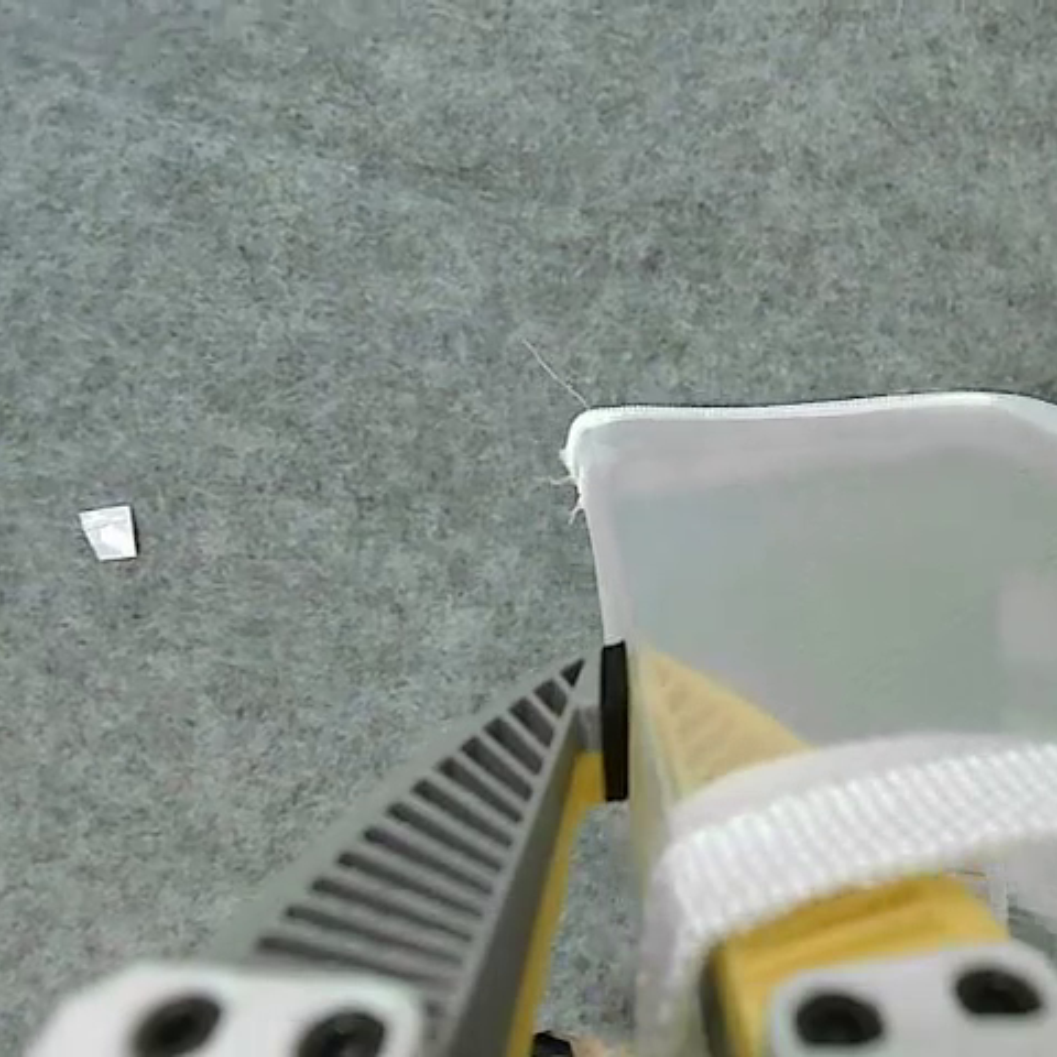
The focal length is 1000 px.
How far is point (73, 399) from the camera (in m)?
0.264
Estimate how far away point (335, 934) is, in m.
0.069
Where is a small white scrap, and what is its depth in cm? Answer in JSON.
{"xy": [109, 531], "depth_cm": 26.7}
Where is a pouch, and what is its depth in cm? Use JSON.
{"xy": [868, 573], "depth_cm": 20.6}
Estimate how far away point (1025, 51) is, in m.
0.268
